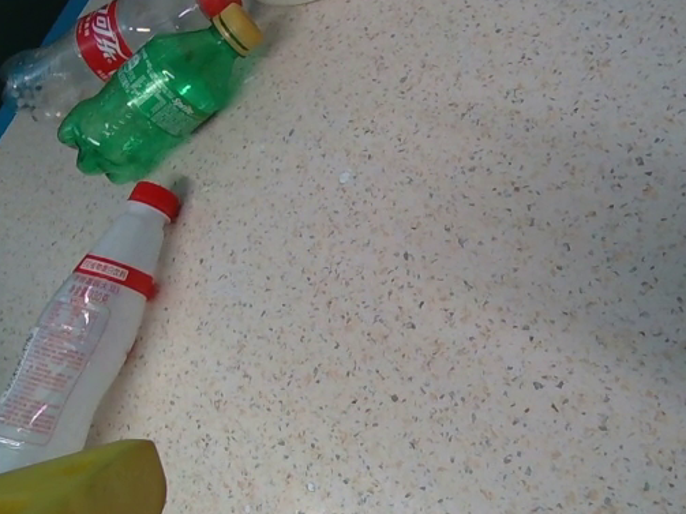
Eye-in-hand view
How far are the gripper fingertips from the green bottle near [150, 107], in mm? Approximately 358 mm.
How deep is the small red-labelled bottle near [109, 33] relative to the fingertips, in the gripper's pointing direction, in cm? Something like 37 cm.
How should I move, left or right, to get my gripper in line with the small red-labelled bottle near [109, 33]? Left, judging by the image.
